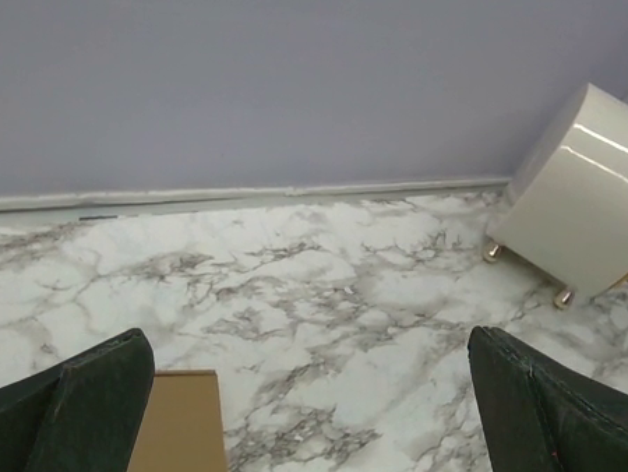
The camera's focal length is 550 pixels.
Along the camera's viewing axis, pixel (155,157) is 0.649 m out.
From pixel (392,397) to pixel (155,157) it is 0.387 m.
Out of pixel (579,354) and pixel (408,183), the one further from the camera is pixel (408,183).
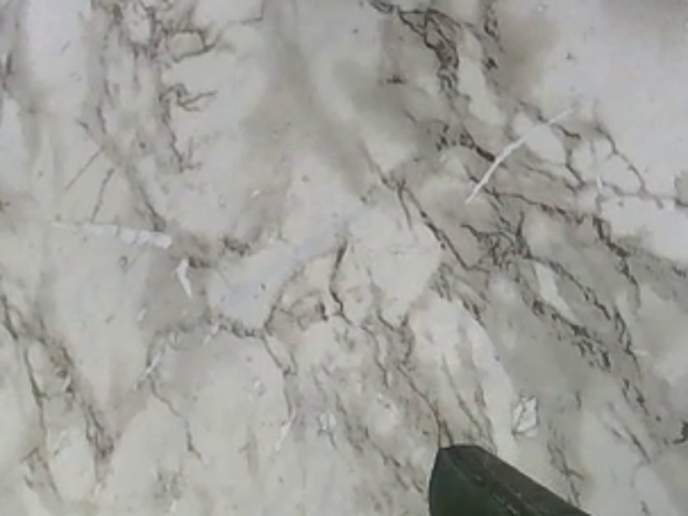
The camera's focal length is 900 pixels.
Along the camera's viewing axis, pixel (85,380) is 0.371 m out.
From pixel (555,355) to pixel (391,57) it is 0.129 m.
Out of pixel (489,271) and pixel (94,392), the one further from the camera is pixel (94,392).
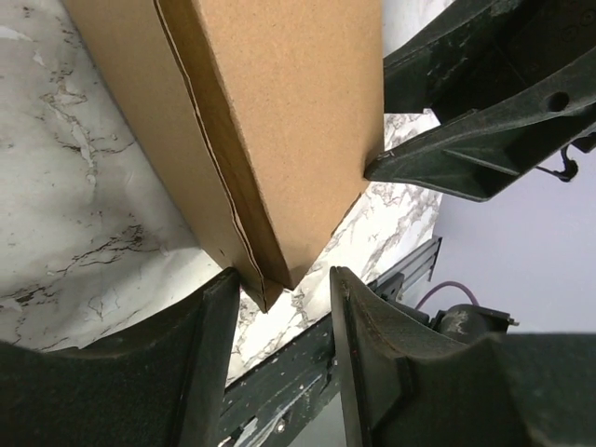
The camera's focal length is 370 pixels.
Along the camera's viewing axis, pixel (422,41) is 0.173 m out.
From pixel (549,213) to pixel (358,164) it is 0.560 m.
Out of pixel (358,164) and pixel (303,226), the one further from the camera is pixel (358,164).
